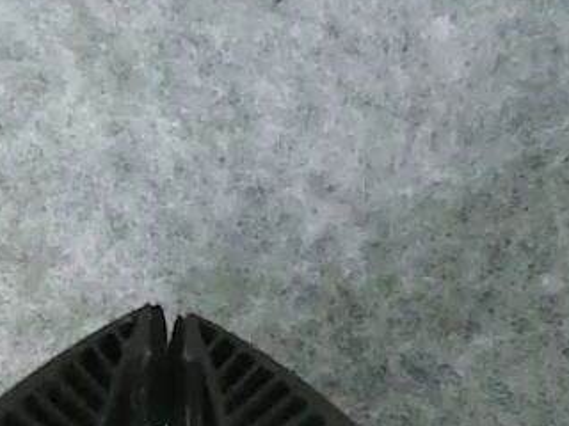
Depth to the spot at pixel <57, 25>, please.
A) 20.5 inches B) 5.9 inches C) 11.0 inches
B
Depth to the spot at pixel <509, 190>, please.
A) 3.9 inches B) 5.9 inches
B
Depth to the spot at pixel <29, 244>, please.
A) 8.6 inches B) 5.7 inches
B
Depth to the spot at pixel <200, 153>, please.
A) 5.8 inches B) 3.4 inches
A
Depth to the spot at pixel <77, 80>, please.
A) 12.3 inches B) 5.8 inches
B
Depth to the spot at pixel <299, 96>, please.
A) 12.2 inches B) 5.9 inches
B
